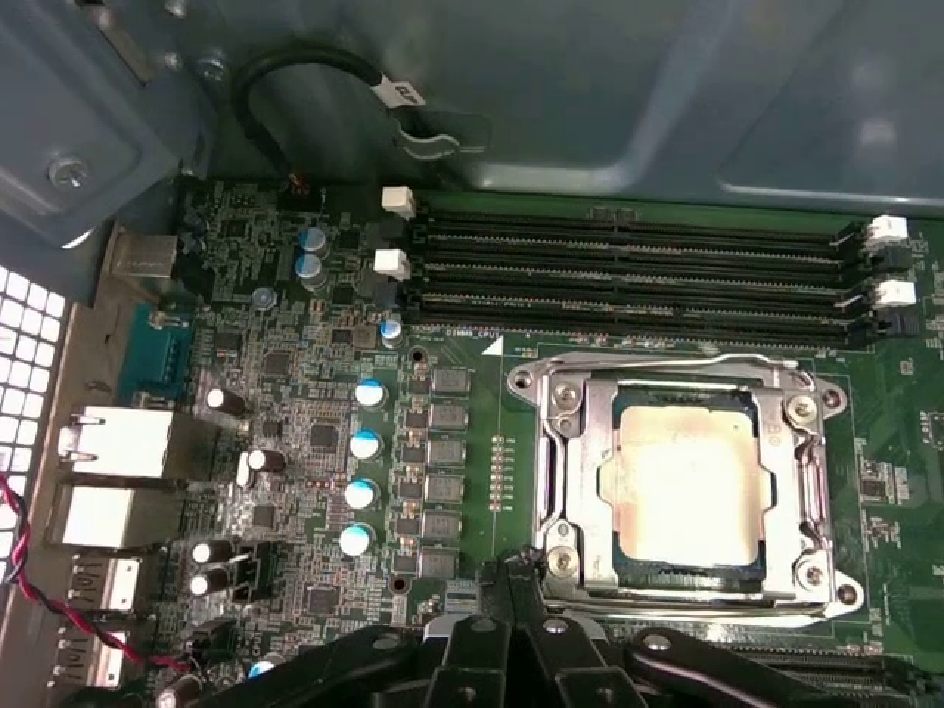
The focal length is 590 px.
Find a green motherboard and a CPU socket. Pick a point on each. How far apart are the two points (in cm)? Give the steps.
Green motherboard: pixel (297, 357), depth ~ 18.1 cm
CPU socket: pixel (683, 493), depth ~ 16.4 cm
Offset in the image plane ~ 12.0 cm
Depth offset = 18.1 - 16.4 = 1.7 cm
Straight-line distance = sqrt(offset in the image plane**2 + depth offset**2) = sqrt(12.0**2 + 1.7**2) = 12.1 cm
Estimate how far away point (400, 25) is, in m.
0.133
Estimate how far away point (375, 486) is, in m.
0.168
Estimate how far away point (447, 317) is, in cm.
18.1
